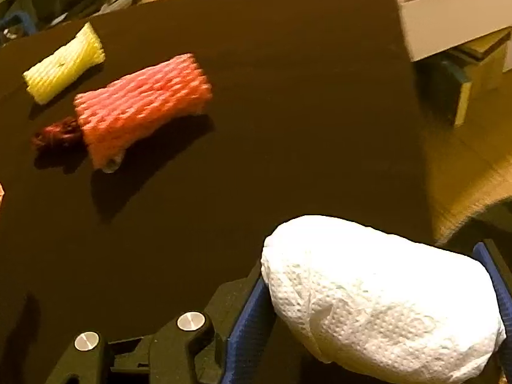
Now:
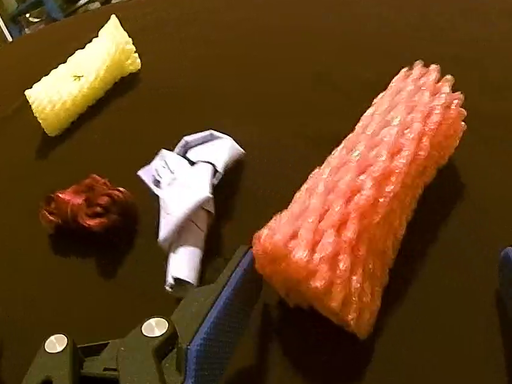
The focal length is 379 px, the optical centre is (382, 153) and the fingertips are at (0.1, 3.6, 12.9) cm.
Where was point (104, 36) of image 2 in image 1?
[80, 37]
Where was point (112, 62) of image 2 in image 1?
[85, 55]
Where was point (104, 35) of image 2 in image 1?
[80, 36]
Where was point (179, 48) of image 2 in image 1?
[135, 47]
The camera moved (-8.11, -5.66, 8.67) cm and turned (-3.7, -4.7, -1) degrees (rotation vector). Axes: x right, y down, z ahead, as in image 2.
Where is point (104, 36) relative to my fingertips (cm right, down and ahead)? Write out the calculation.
In image 1: (80, 37)
Lens distortion: too large to triangulate
Depth by eye ~ 19.3 cm
Right of the camera ~ -18.5 cm
Down from the camera ~ -7.8 cm
From the fingertips = (right, down, depth) - fingertips = (-18.5, -7.8, 19.3) - (0.1, 3.6, 12.9) = (-18.6, -11.4, 6.4) cm
Would the fingertips close on that exact spot? no
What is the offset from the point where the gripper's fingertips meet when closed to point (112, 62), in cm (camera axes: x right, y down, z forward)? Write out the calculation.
In image 1: (85, 55)
Lens distortion: too large to triangulate
Depth by eye ~ 19.4 cm
Right of the camera ~ -17.5 cm
Down from the camera ~ -5.9 cm
From the fingertips = (right, down, depth) - fingertips = (-17.5, -5.9, 19.4) - (0.1, 3.6, 12.9) = (-17.6, -9.5, 6.5) cm
Would the fingertips close on that exact spot? no
